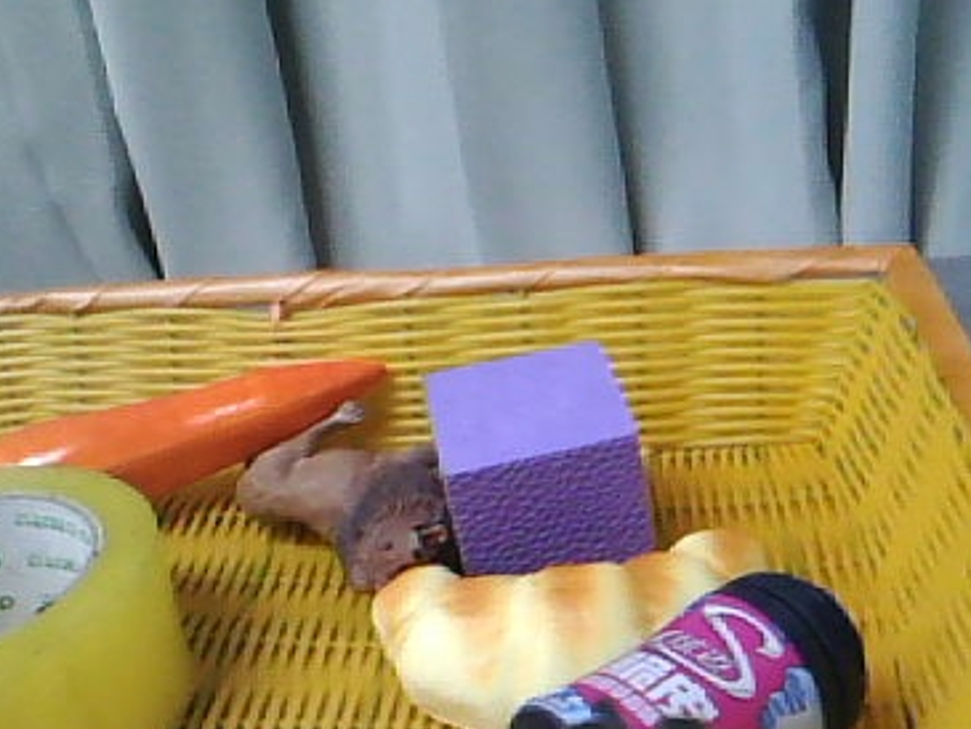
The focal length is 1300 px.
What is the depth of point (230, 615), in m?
0.418
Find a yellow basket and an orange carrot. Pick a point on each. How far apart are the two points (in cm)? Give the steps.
Yellow basket: pixel (812, 392), depth ~ 47.5 cm
Orange carrot: pixel (168, 442), depth ~ 45.0 cm
Gap across the image ~ 22.6 cm
Depth gap = 47.5 - 45.0 = 2.5 cm
Distance = sqrt(gap across the image**2 + depth gap**2) = sqrt(22.6**2 + 2.5**2) = 22.7 cm
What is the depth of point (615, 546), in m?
0.401
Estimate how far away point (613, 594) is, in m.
0.344
